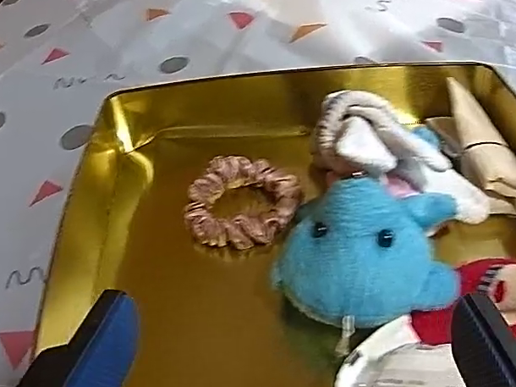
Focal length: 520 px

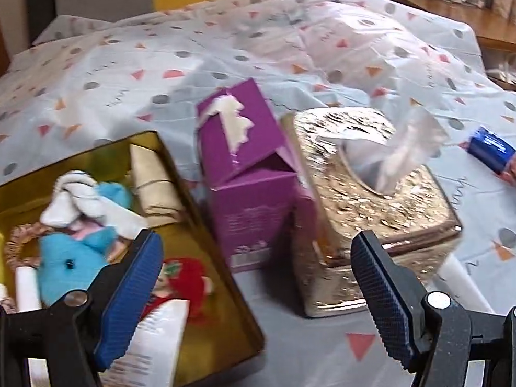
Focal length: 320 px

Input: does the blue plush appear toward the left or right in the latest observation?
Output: left
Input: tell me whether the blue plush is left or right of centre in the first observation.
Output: right
